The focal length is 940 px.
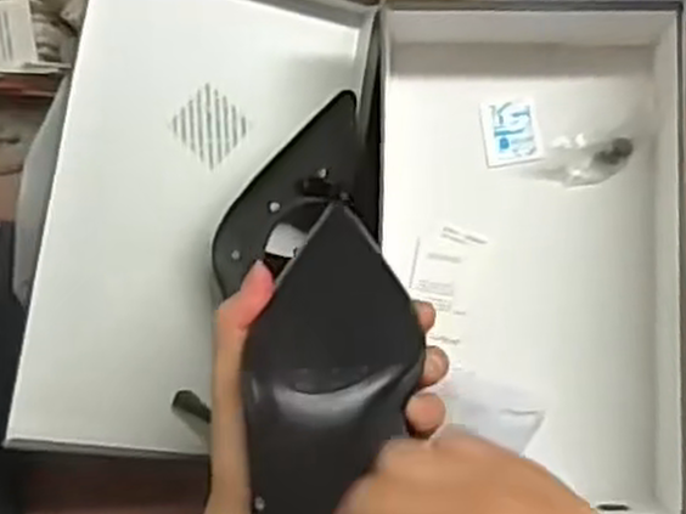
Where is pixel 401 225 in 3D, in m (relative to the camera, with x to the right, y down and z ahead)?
(0.038, -0.021, 0.610)

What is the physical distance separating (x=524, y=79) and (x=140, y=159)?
0.250 meters

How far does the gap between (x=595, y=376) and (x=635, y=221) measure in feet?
0.334

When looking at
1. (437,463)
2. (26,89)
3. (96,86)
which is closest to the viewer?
(437,463)

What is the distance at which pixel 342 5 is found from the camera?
0.607 metres

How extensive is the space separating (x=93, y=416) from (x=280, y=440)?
21.1 centimetres

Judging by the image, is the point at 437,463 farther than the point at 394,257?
No

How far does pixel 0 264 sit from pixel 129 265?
74 millimetres

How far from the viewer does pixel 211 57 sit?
23.24 inches

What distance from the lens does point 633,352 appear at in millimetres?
595

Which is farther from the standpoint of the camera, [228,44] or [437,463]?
[228,44]

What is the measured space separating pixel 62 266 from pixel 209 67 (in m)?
0.153

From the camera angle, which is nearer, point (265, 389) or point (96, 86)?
point (265, 389)

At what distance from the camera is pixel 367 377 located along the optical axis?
0.394 meters

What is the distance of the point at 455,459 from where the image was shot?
1.167 feet

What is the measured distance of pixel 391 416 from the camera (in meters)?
0.392

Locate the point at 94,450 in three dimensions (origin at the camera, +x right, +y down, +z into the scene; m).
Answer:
(-0.144, 0.112, 0.560)

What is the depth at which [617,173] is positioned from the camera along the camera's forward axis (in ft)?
1.961

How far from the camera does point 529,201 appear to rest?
606 millimetres

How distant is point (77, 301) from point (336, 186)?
16.5 centimetres

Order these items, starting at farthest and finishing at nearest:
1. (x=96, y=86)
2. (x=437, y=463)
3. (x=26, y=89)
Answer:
1. (x=26, y=89)
2. (x=96, y=86)
3. (x=437, y=463)

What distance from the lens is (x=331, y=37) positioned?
2.030ft

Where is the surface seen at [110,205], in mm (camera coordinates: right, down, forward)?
(-137, -31, 561)
